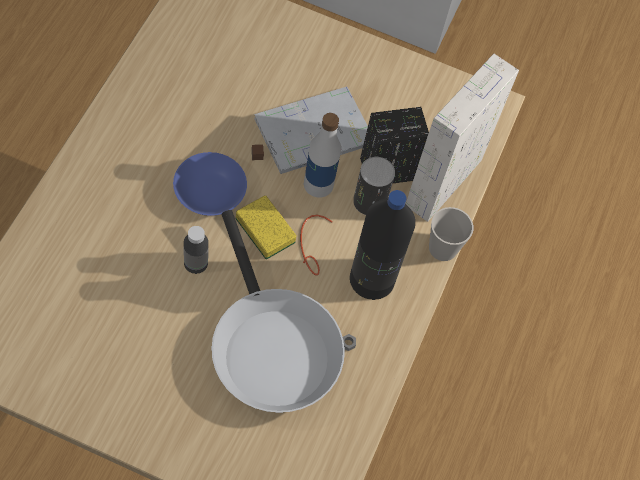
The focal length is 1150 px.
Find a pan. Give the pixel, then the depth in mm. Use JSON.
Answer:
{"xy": [275, 343], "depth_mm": 2128}

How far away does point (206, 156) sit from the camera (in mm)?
2271

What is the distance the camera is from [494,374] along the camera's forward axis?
10.174 feet

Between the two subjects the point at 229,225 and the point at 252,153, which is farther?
the point at 252,153

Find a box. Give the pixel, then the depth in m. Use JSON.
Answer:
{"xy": [397, 140], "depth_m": 2.173}

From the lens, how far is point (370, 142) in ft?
7.331

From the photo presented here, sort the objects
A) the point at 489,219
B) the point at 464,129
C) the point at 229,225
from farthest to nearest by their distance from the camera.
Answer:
1. the point at 489,219
2. the point at 229,225
3. the point at 464,129

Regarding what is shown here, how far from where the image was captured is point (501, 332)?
3.162m

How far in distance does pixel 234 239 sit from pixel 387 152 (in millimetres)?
337

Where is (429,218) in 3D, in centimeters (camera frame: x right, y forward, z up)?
(21.6, 227.7, 4.2)

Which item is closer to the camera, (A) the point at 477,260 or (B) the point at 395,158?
(B) the point at 395,158

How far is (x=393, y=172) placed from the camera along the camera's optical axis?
218.9 centimetres

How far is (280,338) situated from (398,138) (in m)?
0.435

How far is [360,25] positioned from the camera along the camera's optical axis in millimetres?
3615

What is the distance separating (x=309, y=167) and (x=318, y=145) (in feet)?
0.253

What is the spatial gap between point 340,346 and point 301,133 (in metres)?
0.480

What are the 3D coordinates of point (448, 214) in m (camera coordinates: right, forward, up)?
(0.246, 2.213, 0.049)

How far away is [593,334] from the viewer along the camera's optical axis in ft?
10.454

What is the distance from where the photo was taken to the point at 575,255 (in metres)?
3.299
